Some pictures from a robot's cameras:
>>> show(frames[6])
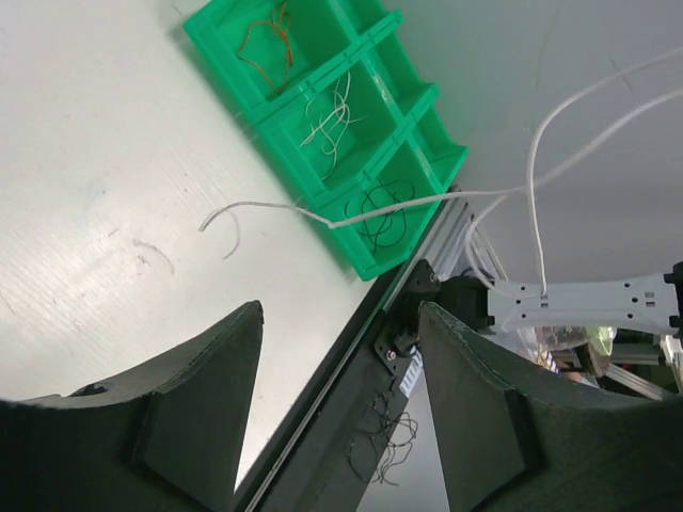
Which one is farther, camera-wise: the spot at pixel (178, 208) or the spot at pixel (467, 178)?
The farther one is the spot at pixel (467, 178).
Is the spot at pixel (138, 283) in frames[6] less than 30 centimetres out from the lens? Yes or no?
No
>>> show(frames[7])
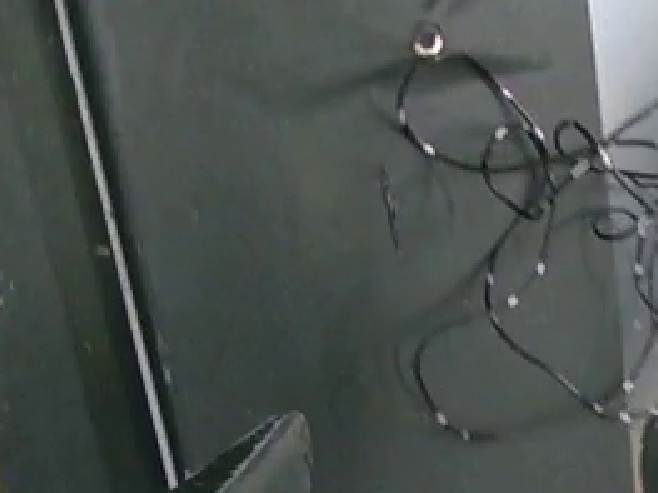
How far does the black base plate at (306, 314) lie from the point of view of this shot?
Depth: 22.9 centimetres.
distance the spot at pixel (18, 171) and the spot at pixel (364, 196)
I'd say 7.4 centimetres.
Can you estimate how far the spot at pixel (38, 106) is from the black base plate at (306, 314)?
Straight line: 7.1 centimetres.
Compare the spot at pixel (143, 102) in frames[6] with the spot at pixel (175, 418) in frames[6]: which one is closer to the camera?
The spot at pixel (175, 418) in frames[6], it seems.
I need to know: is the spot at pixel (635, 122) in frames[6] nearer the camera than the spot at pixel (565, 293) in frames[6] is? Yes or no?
No
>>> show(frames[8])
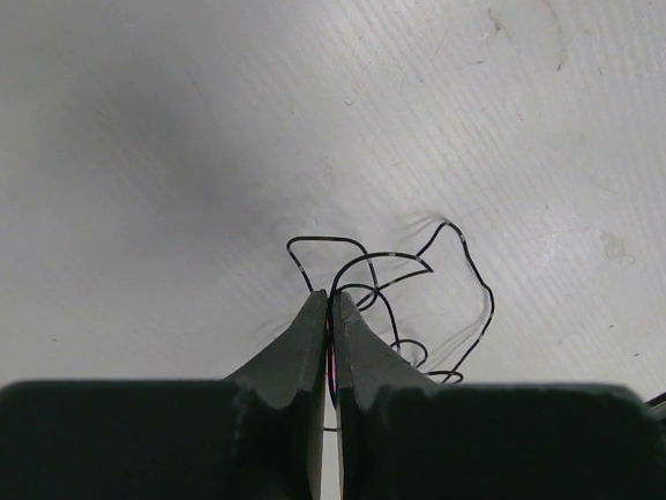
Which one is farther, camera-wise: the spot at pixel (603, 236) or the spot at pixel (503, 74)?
The spot at pixel (603, 236) is more distant.
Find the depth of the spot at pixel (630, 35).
The camera is 16.3 centimetres from the spot at pixel (630, 35).
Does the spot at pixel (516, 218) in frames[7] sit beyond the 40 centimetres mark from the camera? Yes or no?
No
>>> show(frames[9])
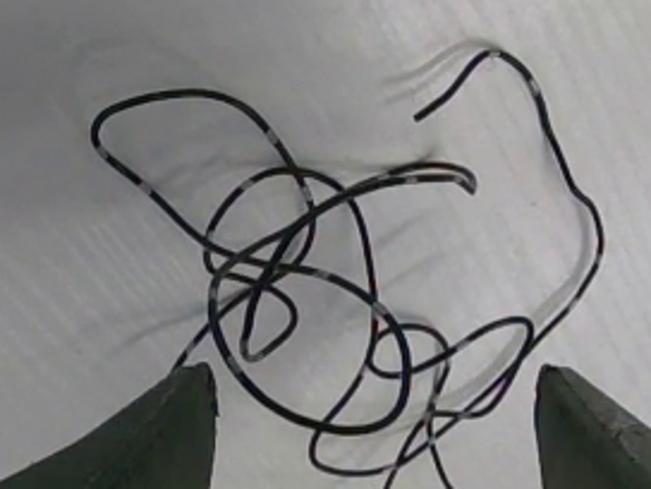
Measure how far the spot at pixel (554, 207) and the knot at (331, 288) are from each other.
Close to 5.1 centimetres.
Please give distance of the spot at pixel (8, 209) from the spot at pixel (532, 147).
About 10.3 centimetres.
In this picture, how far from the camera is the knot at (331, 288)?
It's 19.8 centimetres away.
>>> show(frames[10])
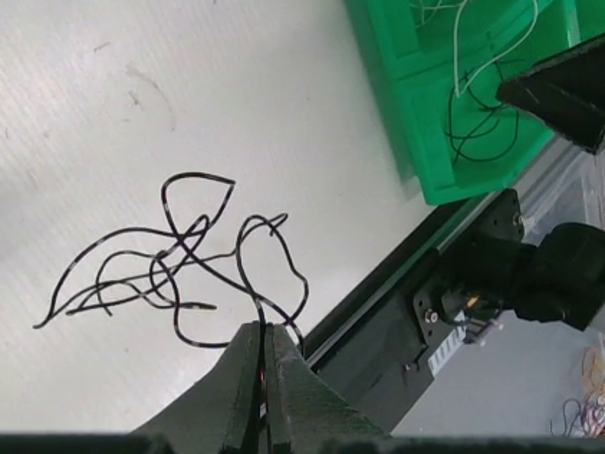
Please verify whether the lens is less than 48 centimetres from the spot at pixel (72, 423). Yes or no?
Yes
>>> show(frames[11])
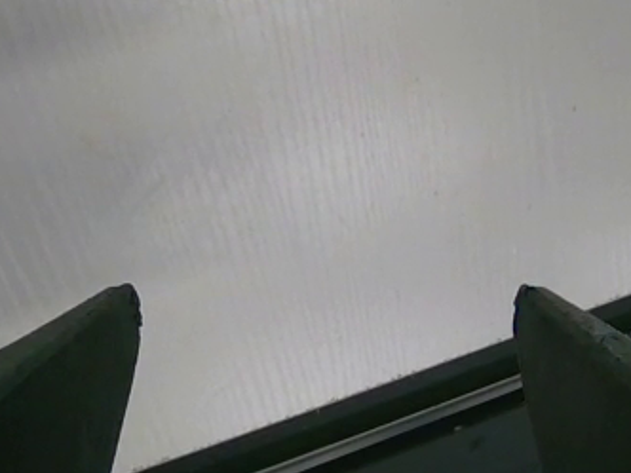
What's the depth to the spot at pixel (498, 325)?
Approximately 33.5 centimetres.
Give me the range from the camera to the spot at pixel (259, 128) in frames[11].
About 26.7 centimetres from the camera.
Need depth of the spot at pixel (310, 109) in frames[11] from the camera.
Roughly 27.0 centimetres from the viewpoint.
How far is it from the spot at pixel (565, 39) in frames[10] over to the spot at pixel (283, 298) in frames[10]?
About 34.1 centimetres.
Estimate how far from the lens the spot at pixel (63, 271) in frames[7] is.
It's roughly 21.0 centimetres from the lens.
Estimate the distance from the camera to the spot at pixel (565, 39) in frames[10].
Roughly 52.4 centimetres.
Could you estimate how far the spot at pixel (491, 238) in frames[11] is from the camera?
It's about 31.6 centimetres away.
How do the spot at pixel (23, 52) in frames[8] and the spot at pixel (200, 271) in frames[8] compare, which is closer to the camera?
The spot at pixel (23, 52) in frames[8], by the look of it.
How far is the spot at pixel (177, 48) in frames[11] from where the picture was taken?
24.8 centimetres, roughly.
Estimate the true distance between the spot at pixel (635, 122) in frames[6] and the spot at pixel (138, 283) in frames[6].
Best guess: 68.8 centimetres.
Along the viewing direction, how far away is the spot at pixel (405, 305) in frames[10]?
The spot at pixel (405, 305) in frames[10] sits about 54.7 centimetres away.
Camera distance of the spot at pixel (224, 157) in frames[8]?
Around 16.7 centimetres.
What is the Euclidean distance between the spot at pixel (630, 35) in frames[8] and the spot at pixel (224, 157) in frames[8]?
Roughly 15.6 centimetres in a straight line.
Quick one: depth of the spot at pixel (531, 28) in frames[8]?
The spot at pixel (531, 28) in frames[8] sits about 15.8 centimetres away.
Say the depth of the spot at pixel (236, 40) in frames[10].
The camera is 38.6 centimetres from the spot at pixel (236, 40) in frames[10].
